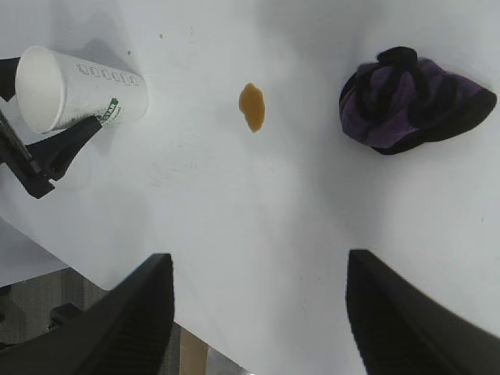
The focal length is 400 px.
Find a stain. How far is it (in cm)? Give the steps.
Pixel: (251, 106)
Opposite edges: (251, 83), (251, 131)
Apparent size = 131 − 83 = 48 px
Real size ≈ 4.5 cm
Distance = focal length × real size / apparent size = 400 × 4.5 / 48 = 37.5 cm
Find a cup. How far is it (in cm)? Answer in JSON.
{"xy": [79, 89], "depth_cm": 36.3}
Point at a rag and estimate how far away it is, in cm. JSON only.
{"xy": [414, 102], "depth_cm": 25.2}
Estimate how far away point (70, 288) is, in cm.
220.1
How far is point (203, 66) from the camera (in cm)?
41.2
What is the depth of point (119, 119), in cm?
44.1
